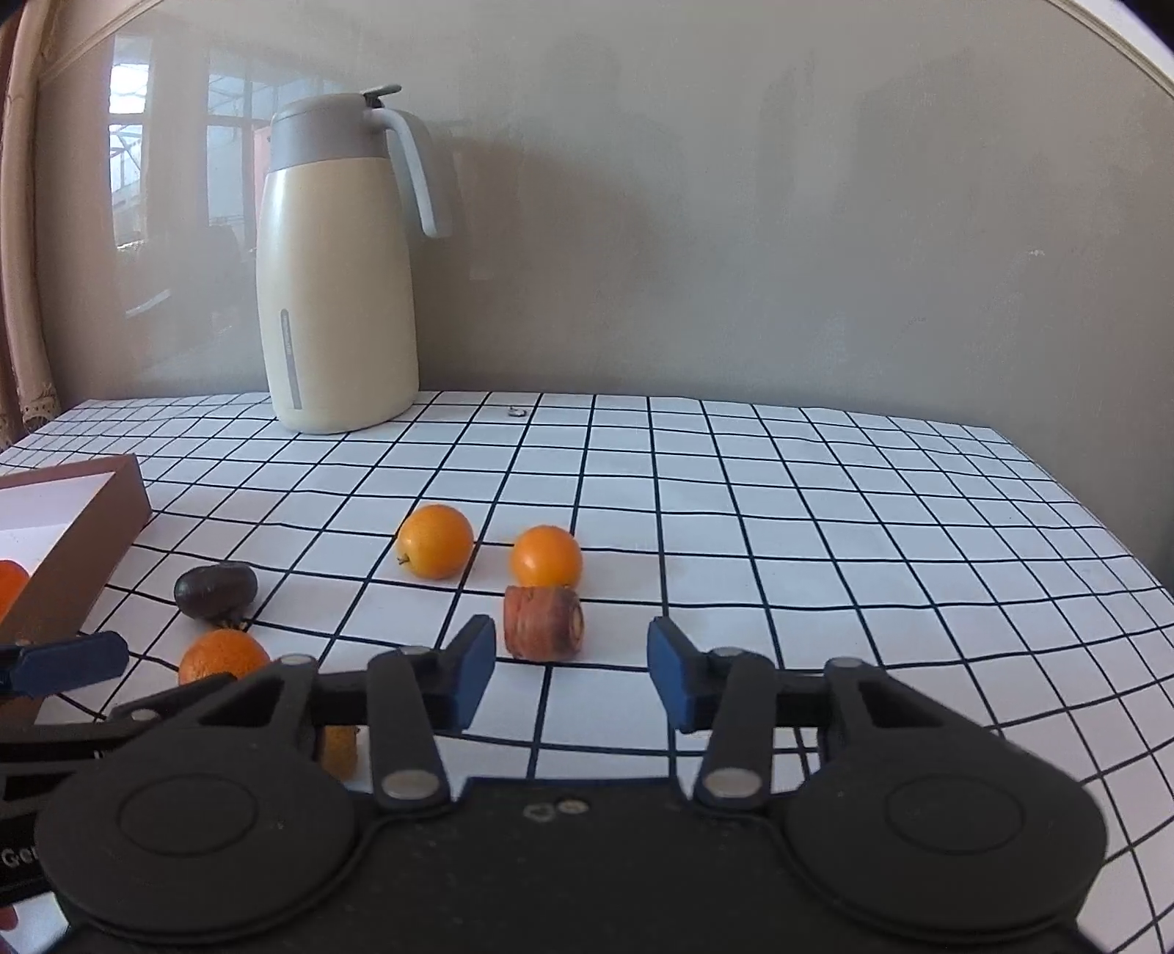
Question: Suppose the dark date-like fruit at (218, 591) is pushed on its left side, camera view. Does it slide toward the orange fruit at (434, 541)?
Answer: yes

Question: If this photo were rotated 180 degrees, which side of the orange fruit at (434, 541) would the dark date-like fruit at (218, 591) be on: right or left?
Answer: right

